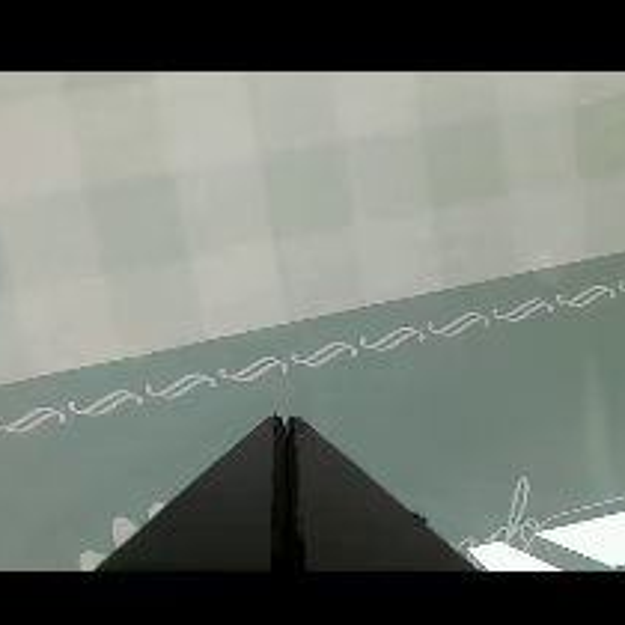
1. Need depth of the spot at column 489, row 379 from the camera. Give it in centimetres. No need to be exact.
36 cm
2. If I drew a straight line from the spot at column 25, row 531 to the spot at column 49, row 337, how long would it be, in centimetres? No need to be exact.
9 cm
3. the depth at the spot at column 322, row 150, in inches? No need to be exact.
13 in
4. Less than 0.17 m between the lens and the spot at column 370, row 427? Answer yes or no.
no
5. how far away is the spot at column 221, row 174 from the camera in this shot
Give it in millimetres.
319 mm
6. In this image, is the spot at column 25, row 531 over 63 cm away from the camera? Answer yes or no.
no
